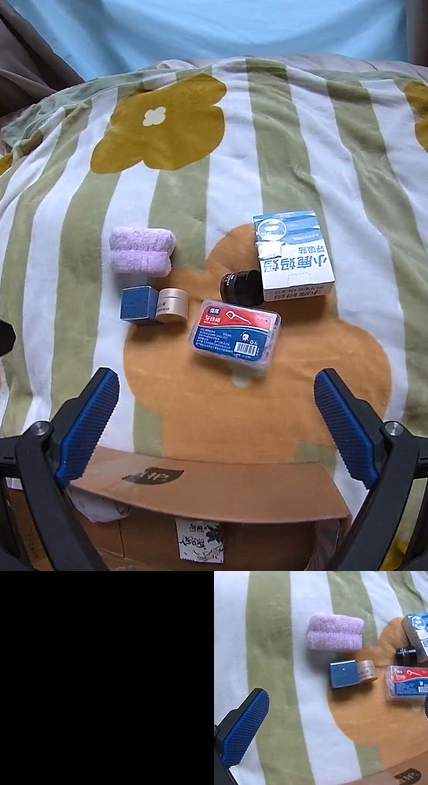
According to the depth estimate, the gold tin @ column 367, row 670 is eleven inches from the camera.
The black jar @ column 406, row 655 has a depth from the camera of eleven inches.
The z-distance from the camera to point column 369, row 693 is eleven inches.
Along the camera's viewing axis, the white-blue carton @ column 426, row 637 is eleven inches out.
